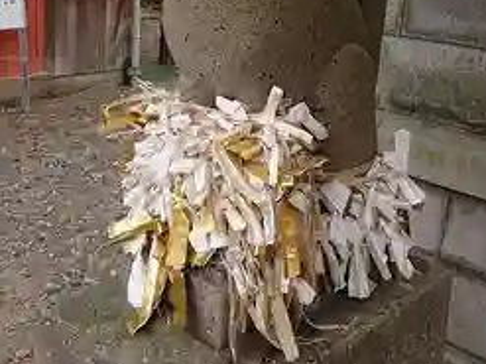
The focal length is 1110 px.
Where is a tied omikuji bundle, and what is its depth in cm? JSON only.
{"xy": [254, 213], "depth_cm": 133.4}
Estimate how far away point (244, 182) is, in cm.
133.8
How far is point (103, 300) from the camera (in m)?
1.528
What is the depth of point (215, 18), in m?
1.401
